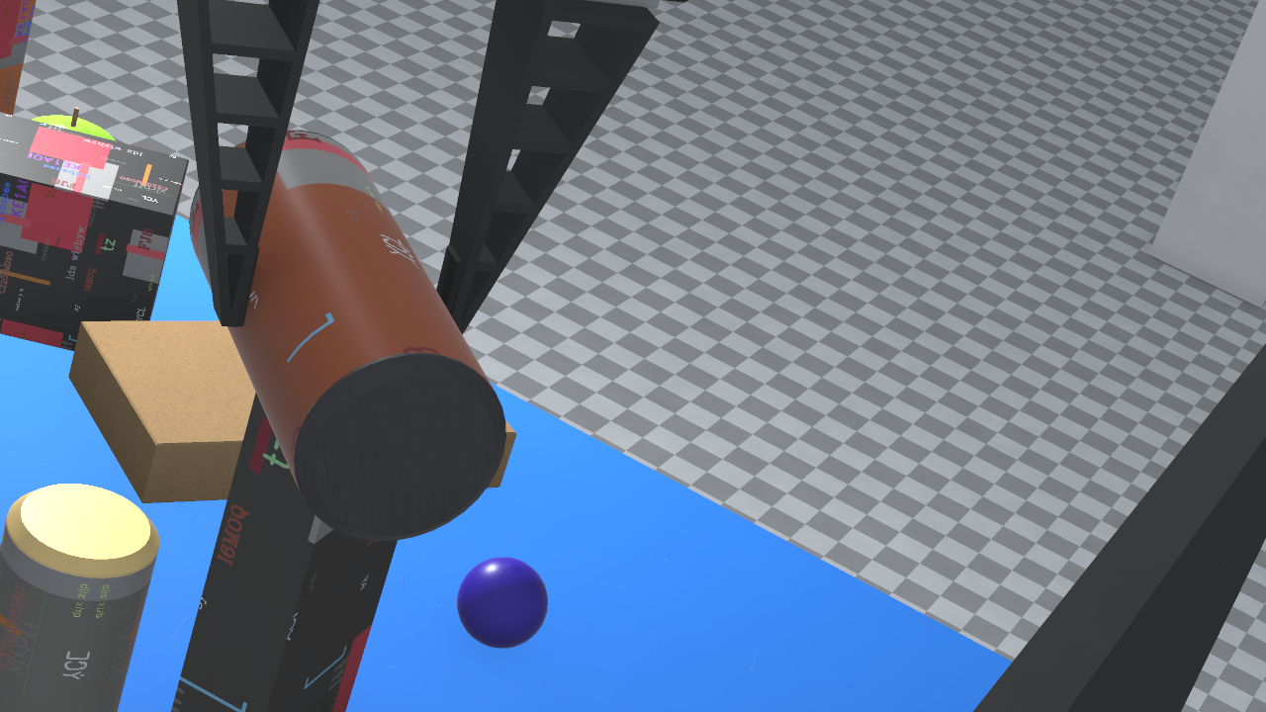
> If you stretched a string from the can at pixel 359,354 straight to pixel 41,293, how long would it be? Use a full sentence.
Between the can at pixel 359,354 and pixel 41,293, the distance is 660 millimetres.
> Which is further into the scene, pixel 766,187 or the ball at pixel 502,602? Use a full sentence.
Seen from the camera, of pixel 766,187 and the ball at pixel 502,602 the further one is pixel 766,187.
> Which is farther away in this picture, pixel 45,200 or the can at pixel 359,354? Use a full sentence.
Of the pair pixel 45,200 and the can at pixel 359,354, the one farther out is pixel 45,200.
> I'm trying to figure out if pixel 175,409 or pixel 223,706 is closer to the camera. Which? Use a full sentence.
Checking pixel 175,409 against pixel 223,706, the one with less depth is pixel 223,706.
> What distance is pixel 511,177 from the camera at? Use a full sentence.
The z-distance from the camera to pixel 511,177 is 694 millimetres.
